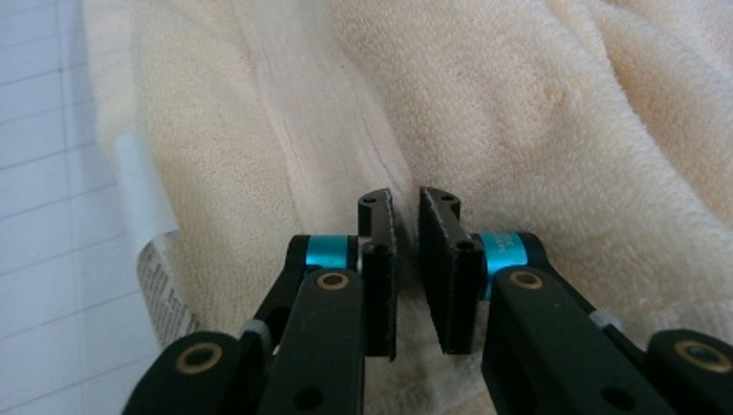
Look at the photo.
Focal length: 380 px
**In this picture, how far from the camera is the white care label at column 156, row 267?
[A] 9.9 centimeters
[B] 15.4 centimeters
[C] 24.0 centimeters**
[A]

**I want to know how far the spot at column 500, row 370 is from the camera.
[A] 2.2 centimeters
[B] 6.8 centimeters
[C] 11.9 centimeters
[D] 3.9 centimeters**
[B]

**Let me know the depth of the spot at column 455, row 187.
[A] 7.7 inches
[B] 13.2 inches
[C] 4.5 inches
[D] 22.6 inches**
[C]

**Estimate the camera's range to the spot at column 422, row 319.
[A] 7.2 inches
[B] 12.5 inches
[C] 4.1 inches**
[C]

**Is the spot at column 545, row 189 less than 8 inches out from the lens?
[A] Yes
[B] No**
[A]

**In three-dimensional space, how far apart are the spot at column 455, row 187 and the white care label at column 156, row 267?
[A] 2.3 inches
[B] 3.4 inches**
[B]

